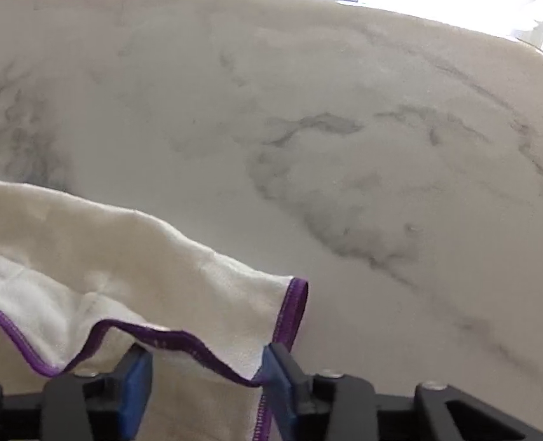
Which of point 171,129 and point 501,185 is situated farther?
point 171,129

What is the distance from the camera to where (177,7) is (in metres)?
0.37

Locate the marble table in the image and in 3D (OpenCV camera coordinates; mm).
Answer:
[261, 100], at (-5, -78, 301)

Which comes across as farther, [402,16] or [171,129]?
[402,16]

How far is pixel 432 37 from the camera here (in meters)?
0.35

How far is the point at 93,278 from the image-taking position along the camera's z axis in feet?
0.71

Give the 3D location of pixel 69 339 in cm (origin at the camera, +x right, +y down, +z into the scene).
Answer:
(-9.3, 5.5, 20.0)

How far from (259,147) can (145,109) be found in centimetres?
8.4

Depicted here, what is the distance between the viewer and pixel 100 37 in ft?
1.16

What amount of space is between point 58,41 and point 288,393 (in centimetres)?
36.7

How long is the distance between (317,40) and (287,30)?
2.6 cm

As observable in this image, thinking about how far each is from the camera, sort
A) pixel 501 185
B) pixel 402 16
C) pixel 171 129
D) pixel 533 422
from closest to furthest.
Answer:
pixel 533 422, pixel 501 185, pixel 171 129, pixel 402 16

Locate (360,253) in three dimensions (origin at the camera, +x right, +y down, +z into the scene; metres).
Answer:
(0.045, 0.016, 0.236)

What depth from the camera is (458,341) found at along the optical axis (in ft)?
0.68

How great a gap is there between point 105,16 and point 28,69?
0.284 ft

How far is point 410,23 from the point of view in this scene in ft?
1.18

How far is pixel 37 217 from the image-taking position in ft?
0.76

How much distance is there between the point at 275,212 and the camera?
0.821 ft
